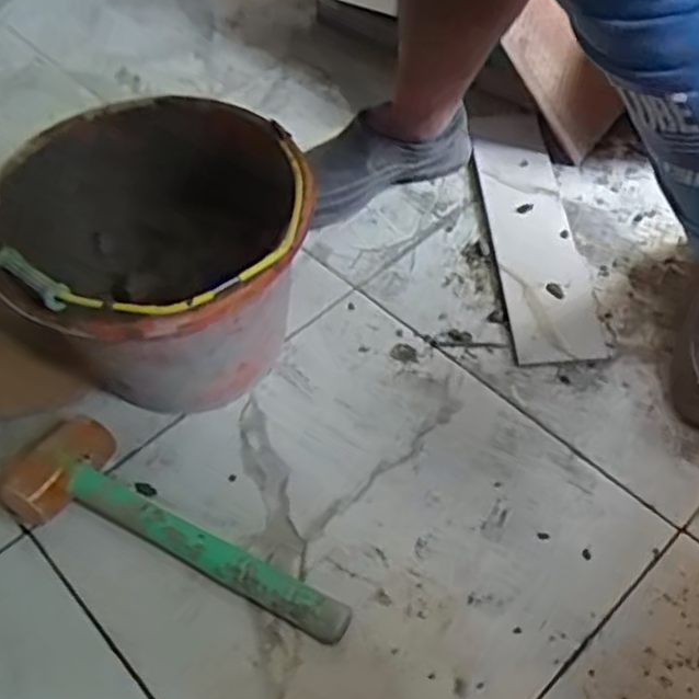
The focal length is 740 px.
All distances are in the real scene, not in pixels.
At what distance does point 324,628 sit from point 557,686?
0.182 meters

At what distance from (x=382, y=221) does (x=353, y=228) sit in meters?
0.037

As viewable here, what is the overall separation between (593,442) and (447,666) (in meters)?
0.247

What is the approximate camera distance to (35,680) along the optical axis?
588 mm

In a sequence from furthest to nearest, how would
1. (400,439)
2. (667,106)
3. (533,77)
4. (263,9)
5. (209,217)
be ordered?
(263,9), (533,77), (209,217), (400,439), (667,106)

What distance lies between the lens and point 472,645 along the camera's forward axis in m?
0.576

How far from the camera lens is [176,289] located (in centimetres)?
72.0

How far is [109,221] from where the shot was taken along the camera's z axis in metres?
0.748

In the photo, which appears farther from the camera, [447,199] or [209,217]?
[447,199]

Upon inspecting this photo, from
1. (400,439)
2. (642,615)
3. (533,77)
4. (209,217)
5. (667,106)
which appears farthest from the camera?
(533,77)

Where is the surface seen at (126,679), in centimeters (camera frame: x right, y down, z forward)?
(-17.4, 25.8, 57.5)

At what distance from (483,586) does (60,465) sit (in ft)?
1.237

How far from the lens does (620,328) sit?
75.8 centimetres

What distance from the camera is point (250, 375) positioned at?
71.3 centimetres

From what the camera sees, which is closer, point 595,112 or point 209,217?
point 209,217

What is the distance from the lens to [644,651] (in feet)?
1.847

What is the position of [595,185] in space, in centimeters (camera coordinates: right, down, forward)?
(29.6, -19.7, 89.5)

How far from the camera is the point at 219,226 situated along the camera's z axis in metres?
0.777

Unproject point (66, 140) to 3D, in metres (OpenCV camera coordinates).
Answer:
(-0.254, -0.187, 0.678)

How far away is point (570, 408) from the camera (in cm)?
70.3

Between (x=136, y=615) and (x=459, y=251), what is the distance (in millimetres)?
500

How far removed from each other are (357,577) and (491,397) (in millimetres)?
220

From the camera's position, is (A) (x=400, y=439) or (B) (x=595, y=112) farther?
(B) (x=595, y=112)
